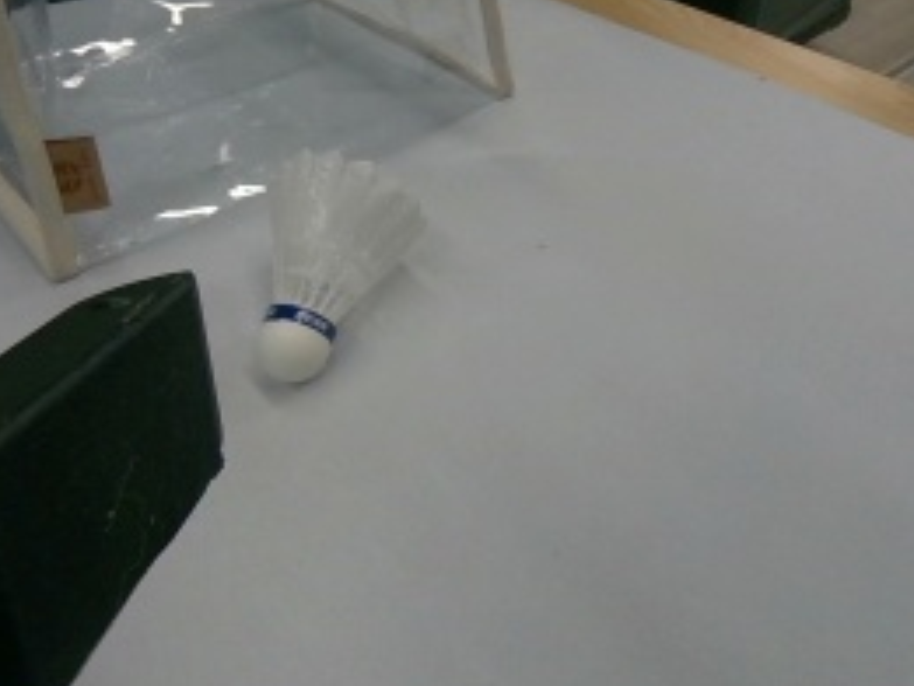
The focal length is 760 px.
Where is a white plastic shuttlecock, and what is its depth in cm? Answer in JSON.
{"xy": [348, 218], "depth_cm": 27.8}
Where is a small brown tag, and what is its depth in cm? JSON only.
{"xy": [75, 152], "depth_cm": 29.7}
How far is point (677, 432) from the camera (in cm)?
26.2
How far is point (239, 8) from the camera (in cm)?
51.5
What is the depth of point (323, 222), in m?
0.276
